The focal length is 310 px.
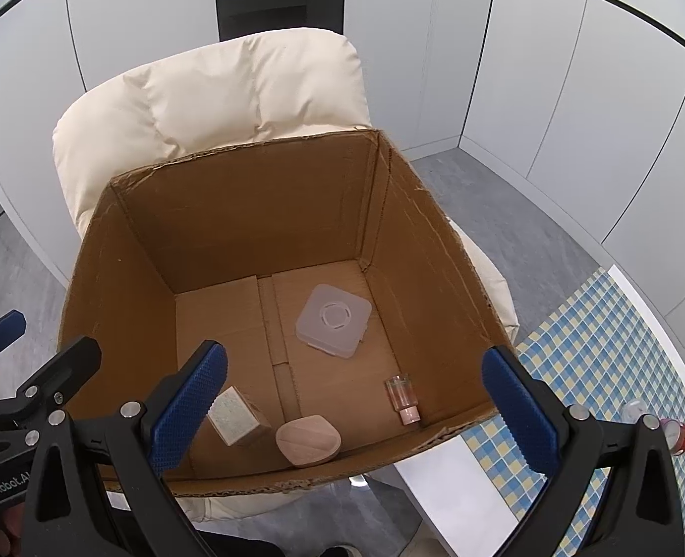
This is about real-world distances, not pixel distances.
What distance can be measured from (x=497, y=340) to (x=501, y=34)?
1372 millimetres

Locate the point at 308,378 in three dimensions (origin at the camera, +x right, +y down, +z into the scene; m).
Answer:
(-0.041, 0.119, 0.347)

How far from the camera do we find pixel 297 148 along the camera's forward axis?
0.895ft

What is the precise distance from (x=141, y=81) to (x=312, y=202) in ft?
1.062

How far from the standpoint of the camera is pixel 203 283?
39.5 cm

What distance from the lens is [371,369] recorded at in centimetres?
36.0

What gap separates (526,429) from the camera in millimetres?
68

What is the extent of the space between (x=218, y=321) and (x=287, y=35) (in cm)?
43.0

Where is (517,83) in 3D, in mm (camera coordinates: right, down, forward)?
(737, -809, 931)

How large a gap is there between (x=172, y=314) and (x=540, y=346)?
0.488 m

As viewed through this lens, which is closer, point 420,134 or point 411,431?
point 411,431

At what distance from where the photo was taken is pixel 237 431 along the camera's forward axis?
0.258 metres

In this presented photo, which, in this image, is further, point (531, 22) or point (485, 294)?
point (531, 22)

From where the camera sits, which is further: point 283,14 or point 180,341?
point 283,14

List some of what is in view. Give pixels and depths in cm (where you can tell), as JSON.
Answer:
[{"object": "pink cap", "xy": [410, 415], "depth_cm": 31.3}, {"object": "open cardboard box", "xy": [118, 262], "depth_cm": 24.3}, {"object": "cream armchair", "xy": [232, 93], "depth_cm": 36.6}, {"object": "small red-labelled bottle", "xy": [675, 433]}, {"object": "clear square plastic container", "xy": [333, 320]}, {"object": "small white-topped block", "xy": [234, 416], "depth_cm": 26.7}]

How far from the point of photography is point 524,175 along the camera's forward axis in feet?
3.791

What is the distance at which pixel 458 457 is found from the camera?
0.860 ft

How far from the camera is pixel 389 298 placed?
0.376 m
